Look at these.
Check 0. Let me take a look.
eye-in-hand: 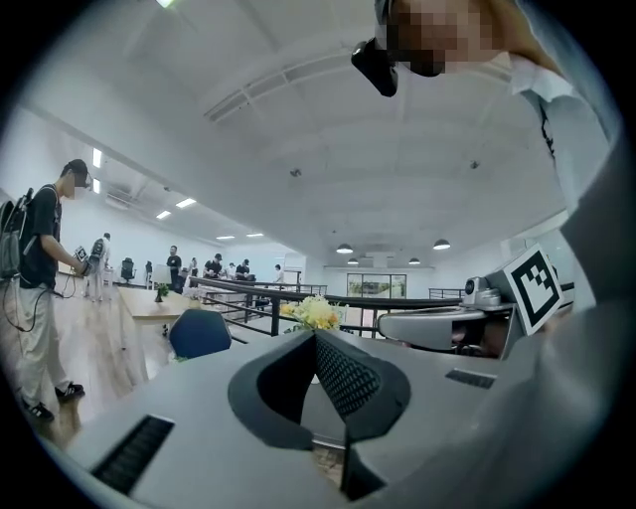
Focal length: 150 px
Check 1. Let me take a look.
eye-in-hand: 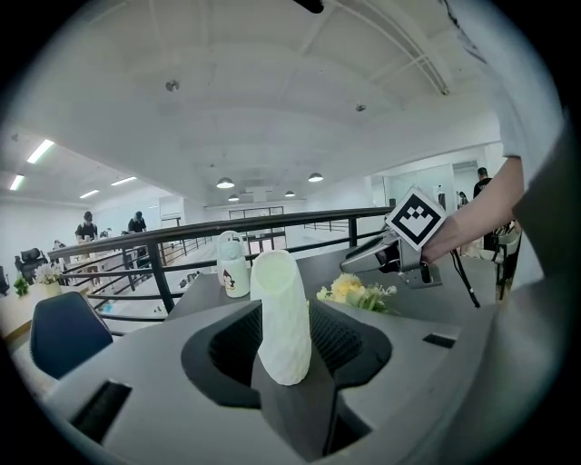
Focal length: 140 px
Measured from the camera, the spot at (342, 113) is 2.8 m away.
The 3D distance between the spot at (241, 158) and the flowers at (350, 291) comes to 5.3 m.
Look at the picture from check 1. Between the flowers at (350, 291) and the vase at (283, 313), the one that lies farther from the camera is the flowers.
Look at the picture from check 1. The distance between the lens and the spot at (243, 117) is 2.7 m.
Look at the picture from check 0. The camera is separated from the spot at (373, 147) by 2.4 m.
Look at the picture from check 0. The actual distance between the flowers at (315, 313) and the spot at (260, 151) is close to 3.4 m.
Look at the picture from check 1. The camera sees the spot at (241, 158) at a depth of 4.4 m.
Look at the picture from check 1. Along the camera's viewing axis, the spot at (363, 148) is 3.8 m out.
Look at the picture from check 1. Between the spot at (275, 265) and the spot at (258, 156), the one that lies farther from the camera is the spot at (258, 156).
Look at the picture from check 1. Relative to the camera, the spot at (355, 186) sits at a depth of 5.1 m.
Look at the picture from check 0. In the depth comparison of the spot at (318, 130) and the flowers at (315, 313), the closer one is the flowers at (315, 313).
